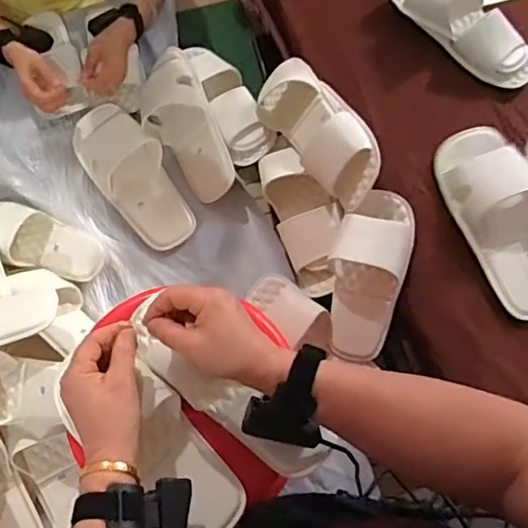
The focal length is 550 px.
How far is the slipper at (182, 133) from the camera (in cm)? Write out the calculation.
Edges: (152, 70), (229, 191)
Physical span across the line of sight ≈ 23.7 cm
Span in the image = √((229 - 152)² + (191 - 70)²) = 143 px
Distance = focal length × physical span / span in the image = 550 × 23.7 / 143 = 91.2 cm
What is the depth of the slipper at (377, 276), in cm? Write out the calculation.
Edges: (391, 191), (338, 357)
Physical span across the line of sight ≈ 24.7 cm
Span in the image = √((391 - 338)² + (357 - 191)²) = 174 px
Distance = focal length × physical span / span in the image = 550 × 24.7 / 174 = 78.1 cm
